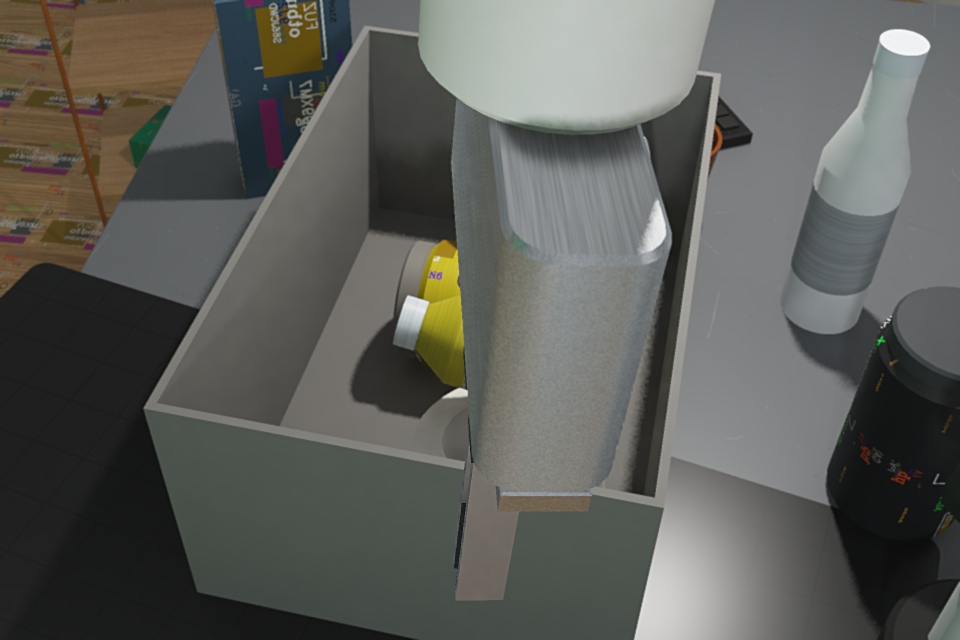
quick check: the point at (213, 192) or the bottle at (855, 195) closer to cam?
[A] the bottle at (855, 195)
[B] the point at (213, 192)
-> [A] the bottle at (855, 195)
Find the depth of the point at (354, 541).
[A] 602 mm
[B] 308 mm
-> [A] 602 mm
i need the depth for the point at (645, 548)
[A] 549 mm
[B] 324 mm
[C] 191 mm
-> [A] 549 mm
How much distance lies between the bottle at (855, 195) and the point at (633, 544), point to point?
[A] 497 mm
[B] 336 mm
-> [B] 336 mm
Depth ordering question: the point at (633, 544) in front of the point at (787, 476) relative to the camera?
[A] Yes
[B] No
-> [A] Yes
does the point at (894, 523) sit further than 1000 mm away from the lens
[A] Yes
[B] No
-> [B] No
